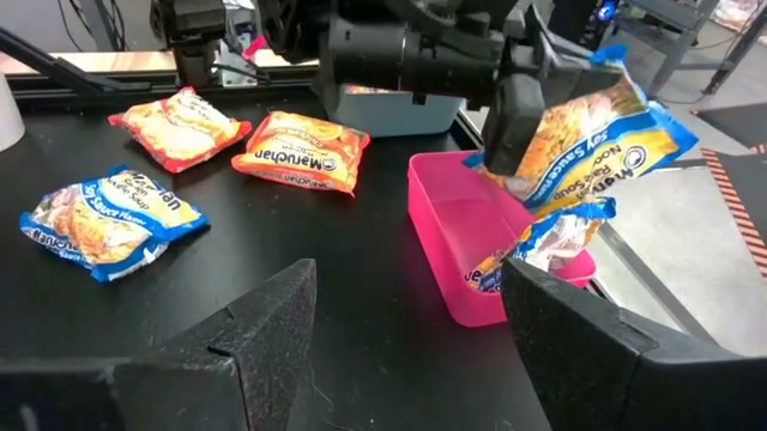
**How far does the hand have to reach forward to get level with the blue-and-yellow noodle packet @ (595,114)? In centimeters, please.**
18.2 cm

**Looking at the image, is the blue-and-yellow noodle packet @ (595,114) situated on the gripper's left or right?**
right

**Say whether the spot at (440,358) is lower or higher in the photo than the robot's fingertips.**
lower

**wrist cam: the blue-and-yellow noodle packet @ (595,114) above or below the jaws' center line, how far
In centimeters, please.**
up by 2.5 cm

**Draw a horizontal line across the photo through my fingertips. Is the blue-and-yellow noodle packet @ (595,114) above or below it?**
above

